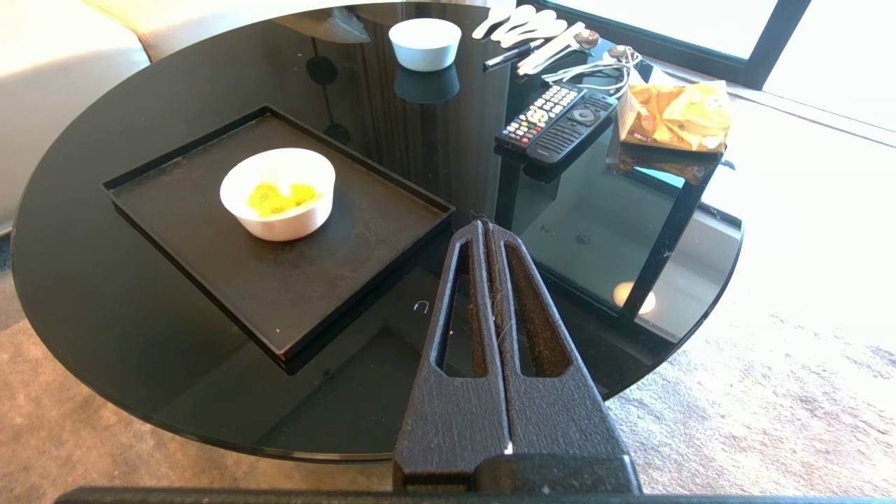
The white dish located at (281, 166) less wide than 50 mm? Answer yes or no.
No
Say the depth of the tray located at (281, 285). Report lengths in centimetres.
44.6 cm
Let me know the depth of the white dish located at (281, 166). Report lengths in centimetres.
52.5 cm
